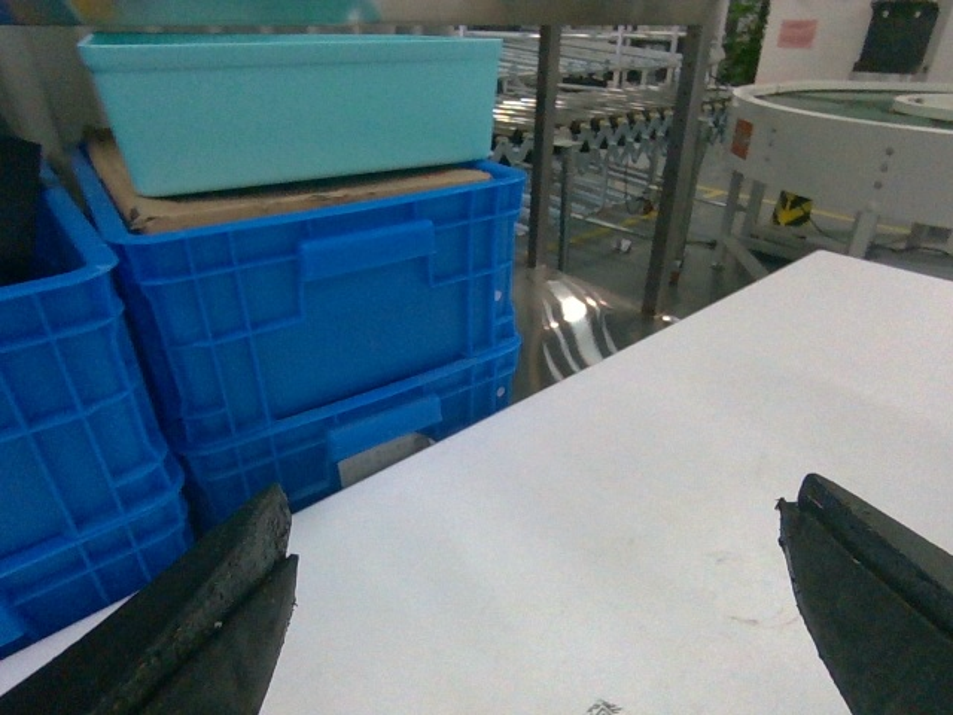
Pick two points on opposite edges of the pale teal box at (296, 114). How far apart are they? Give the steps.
Real size ≈ 29.6 cm
Edges: (106, 114), (491, 116)
Size in pixels = √((491 − 106)² + (116 − 114)²) = 385 px
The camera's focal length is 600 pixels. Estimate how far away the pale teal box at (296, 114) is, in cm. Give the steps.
Depth = focal length × real size ÷ size in pixels = 600 × 29.6 ÷ 385 = 46.1 cm
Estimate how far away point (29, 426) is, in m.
0.321
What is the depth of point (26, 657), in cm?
34.6
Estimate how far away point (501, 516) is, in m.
0.446
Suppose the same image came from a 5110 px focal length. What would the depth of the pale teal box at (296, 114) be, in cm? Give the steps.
Depth = focal length × real size ÷ size in pixels = 5110 × 29.6 ÷ 385 = 392.9 cm
